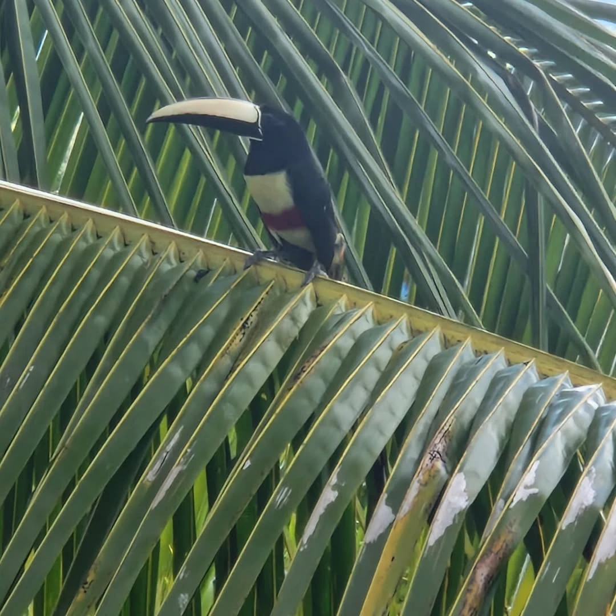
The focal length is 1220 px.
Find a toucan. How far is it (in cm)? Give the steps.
Pixel: (275, 179)
Edges: (209, 97), (341, 276)
Span in pixels = √((341 - 209)² + (276 - 97)²) = 222 px
Physical span ≈ 22.5 cm
Distance = focal length × physical span / span in pixels = 1220 × 22.5 / 222 = 123.6 cm
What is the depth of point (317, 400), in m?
0.752
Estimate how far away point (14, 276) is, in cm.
81.6
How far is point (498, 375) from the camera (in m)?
0.773
